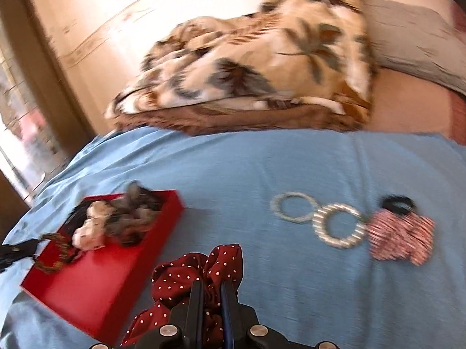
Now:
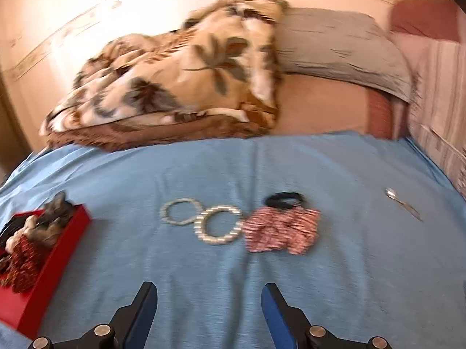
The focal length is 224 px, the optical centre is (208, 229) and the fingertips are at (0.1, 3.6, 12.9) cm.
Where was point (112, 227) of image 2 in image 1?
[213, 218]
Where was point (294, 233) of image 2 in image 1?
[416, 242]
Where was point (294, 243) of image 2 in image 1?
[415, 252]
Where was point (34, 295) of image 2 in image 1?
[120, 292]
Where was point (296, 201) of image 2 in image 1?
[408, 206]
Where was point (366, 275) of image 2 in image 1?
out of view
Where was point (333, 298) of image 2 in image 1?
[443, 313]
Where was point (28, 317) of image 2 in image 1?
[110, 318]
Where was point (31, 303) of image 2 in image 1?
[115, 302]
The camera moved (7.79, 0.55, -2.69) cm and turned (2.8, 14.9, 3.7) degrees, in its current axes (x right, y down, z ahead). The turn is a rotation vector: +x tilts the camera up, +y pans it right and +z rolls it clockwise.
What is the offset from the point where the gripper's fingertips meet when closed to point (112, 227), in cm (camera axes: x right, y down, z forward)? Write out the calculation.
Same point in image 1: (213, 218)
Lens distortion: too large to triangulate
Depth ≈ 33.6 cm
Right of the camera ≈ -15.4 cm
Down from the camera ≈ -0.4 cm
From the fingertips = (right, down, depth) - fingertips = (-15.4, -0.4, 33.6) - (0.1, 3.6, 12.9) = (-15.5, -4.0, 20.7) cm
Between the fingers? no
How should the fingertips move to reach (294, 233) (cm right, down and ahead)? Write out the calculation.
Same point in image 1: (416, 242)
Lens distortion: too large to triangulate
Depth ≈ 24.5 cm
Right of the camera ≈ 10.0 cm
Down from the camera ≈ 0.4 cm
From the fingertips = (right, down, depth) - fingertips = (10.0, 0.4, 24.5) - (0.1, 3.6, 12.9) = (9.9, -3.2, 11.6) cm
Between the fingers? no
